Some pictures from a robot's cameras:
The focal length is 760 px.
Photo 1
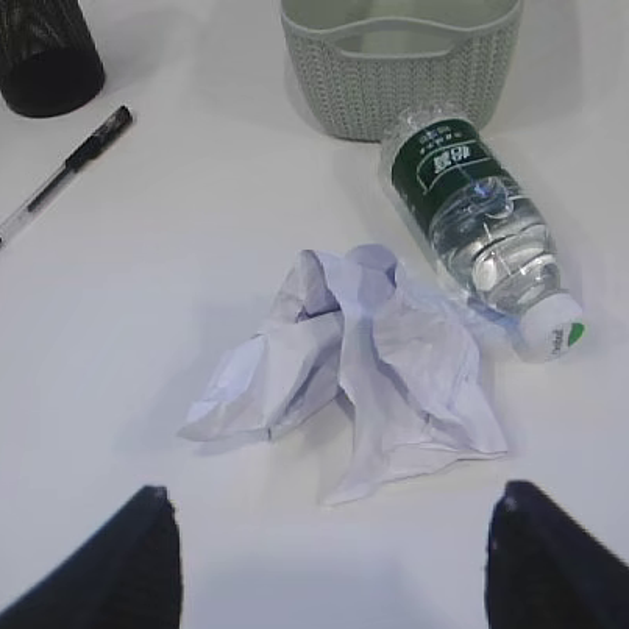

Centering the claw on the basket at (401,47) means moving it 5.1 centimeters right and 4.6 centimeters up.
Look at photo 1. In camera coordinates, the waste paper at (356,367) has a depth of 36.6 centimeters.
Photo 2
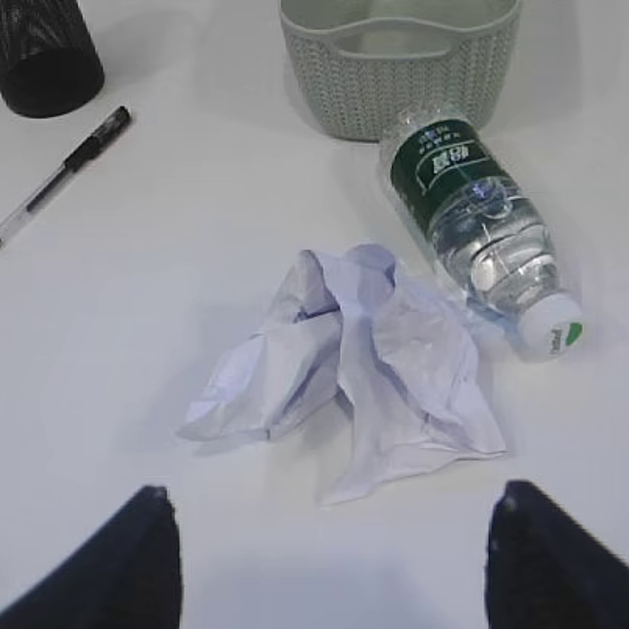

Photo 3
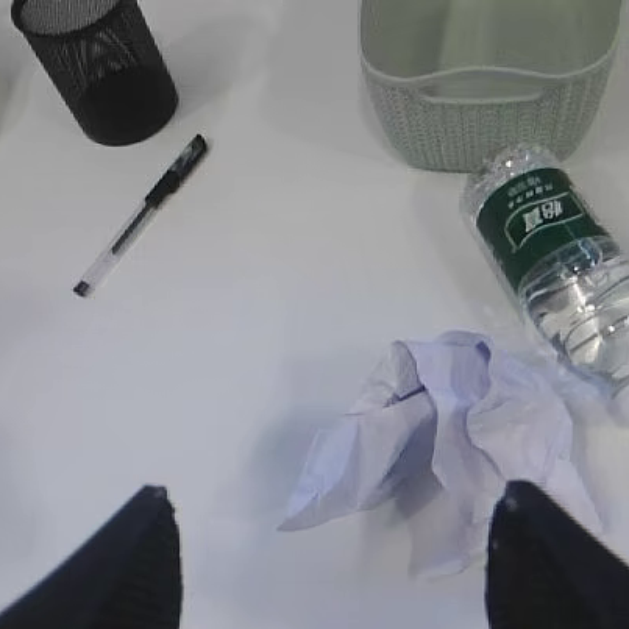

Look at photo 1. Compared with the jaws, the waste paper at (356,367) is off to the right.
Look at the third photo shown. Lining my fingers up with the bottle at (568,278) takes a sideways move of 13.0 centimeters right.
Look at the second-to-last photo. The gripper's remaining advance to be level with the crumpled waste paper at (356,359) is 23.0 centimeters.
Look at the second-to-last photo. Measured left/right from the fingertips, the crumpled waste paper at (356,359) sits 1.8 centimeters right.
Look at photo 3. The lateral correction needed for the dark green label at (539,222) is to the right.
